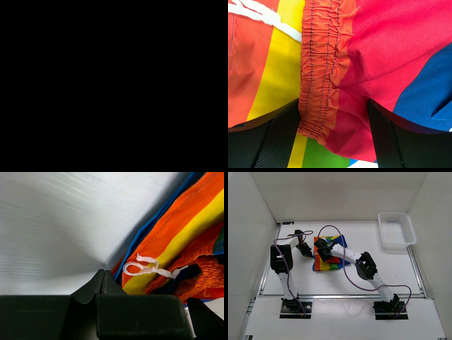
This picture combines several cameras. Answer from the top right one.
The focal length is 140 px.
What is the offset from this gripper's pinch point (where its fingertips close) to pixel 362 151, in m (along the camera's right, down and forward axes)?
(0.032, 0.060, 0.008)

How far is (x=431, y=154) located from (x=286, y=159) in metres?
0.102

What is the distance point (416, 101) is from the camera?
161 millimetres

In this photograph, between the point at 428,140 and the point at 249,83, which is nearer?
the point at 428,140

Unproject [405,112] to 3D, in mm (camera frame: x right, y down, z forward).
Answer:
(78, 32, 164)

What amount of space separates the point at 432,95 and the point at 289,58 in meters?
0.167

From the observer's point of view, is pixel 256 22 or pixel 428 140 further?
pixel 256 22

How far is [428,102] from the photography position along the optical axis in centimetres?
16.4

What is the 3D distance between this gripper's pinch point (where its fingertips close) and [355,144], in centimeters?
5.2

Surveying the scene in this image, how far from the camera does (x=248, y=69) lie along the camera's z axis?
5.39 inches

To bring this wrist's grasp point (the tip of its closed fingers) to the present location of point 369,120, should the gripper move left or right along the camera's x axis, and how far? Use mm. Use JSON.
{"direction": "right", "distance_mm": 36}

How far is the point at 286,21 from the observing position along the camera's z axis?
0.125 meters

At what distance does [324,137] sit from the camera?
144 millimetres

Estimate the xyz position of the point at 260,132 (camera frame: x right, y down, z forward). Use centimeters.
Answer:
(-4.3, 2.5, 7.3)

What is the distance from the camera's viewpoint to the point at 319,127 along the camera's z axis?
0.139 metres

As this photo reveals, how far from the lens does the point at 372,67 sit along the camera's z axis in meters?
0.119

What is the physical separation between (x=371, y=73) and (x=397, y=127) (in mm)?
57

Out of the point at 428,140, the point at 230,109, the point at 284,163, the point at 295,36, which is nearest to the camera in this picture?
the point at 428,140

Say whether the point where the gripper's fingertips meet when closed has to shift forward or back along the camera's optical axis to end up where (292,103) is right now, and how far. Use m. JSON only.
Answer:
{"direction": "back", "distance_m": 0.024}

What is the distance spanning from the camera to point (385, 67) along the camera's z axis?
0.401 ft

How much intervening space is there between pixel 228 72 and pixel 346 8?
0.410ft

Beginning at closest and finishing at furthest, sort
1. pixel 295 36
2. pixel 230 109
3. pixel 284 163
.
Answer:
pixel 284 163 → pixel 295 36 → pixel 230 109

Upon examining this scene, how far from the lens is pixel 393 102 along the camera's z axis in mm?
152

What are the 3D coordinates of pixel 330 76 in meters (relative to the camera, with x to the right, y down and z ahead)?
(-0.009, -0.008, 0.120)

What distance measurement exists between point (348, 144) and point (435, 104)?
11.7 cm

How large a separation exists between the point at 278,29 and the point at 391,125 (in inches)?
4.99
